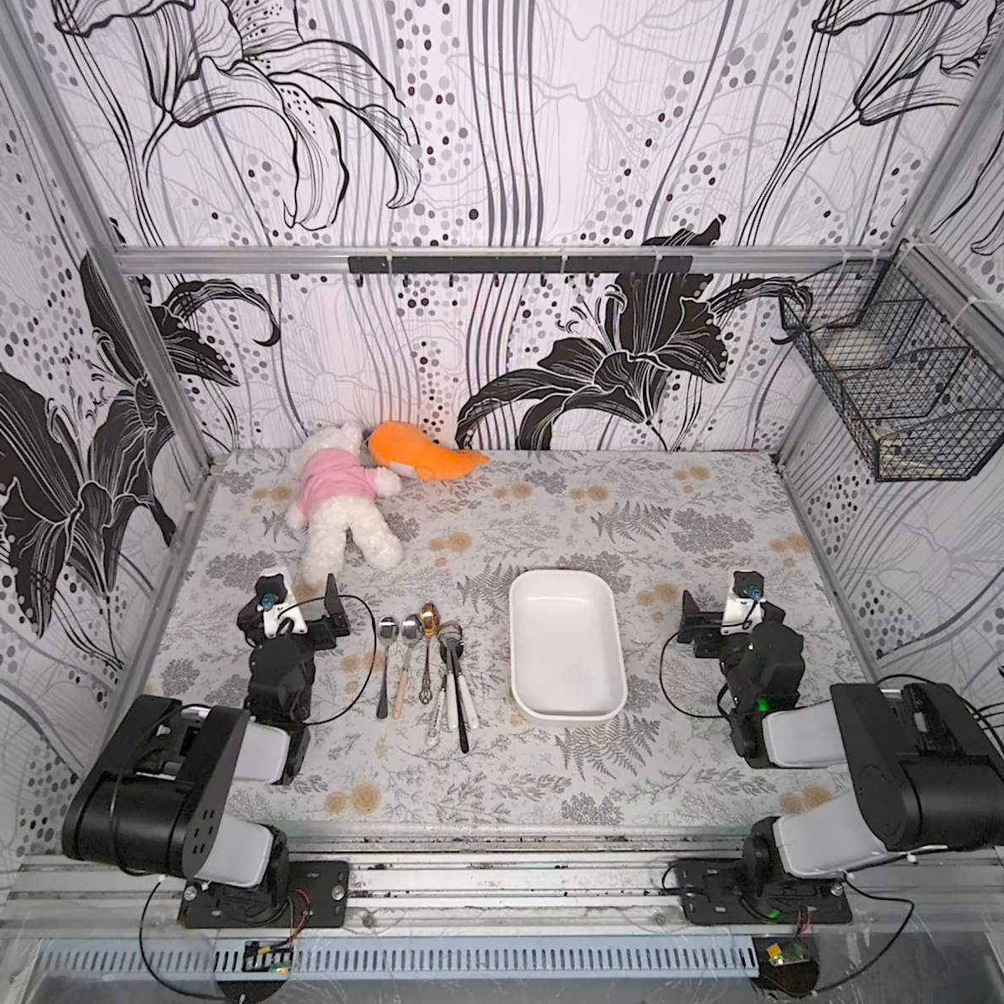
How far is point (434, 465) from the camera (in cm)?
116.5
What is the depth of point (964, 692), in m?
0.832
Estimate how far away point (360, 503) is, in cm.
105.5
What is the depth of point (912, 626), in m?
0.930
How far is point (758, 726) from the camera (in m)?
0.696
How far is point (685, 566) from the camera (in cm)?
106.8
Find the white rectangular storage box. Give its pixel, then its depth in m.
(566, 660), 0.944 m
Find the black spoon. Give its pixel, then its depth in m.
(457, 711), 0.900 m
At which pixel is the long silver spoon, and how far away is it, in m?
(390, 628), 0.978 m
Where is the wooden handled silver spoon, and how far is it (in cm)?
(412, 627), 97.4 cm
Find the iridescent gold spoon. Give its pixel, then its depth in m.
(429, 618), 0.989 m
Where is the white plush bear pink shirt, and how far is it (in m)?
(337, 495), 1.049 m
